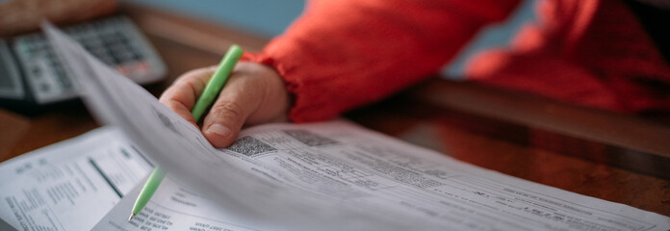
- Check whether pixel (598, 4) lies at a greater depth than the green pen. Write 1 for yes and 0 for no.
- 1
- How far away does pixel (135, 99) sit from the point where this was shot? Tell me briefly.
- Pixel (135, 99) is at a depth of 31.7 cm.
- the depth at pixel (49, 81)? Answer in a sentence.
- From the look of it, pixel (49, 81) is 49.5 cm from the camera.
